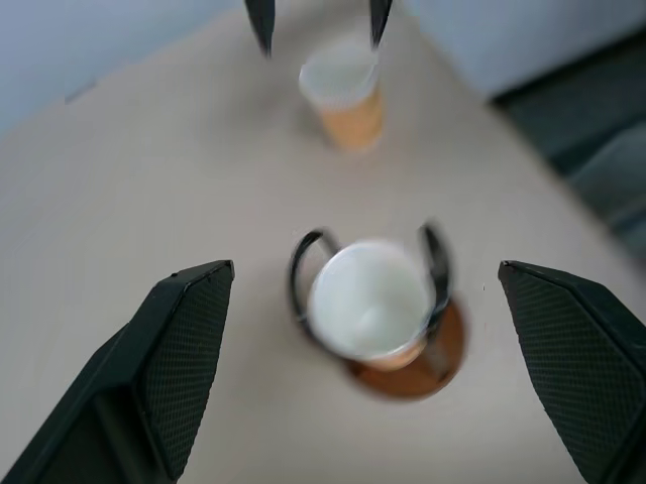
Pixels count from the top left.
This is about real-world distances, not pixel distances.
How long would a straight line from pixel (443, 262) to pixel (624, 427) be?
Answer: A straight line from pixel (443, 262) to pixel (624, 427) would be 14.2 centimeters long.
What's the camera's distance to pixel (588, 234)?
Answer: The z-distance from the camera to pixel (588, 234) is 30.2 centimeters.
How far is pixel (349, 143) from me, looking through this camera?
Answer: Pixel (349, 143) lies at roughly 38.6 centimeters from the camera.
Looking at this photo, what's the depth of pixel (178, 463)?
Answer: From where the picture was taken, pixel (178, 463) is about 7.0 centimeters away.
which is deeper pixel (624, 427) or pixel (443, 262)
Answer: Of pixel (624, 427) and pixel (443, 262), the more remote from the camera is pixel (443, 262).
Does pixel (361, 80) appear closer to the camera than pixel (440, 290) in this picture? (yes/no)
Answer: No
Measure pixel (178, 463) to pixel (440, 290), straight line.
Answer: The distance separating pixel (178, 463) and pixel (440, 290) is roughly 15.5 centimeters.
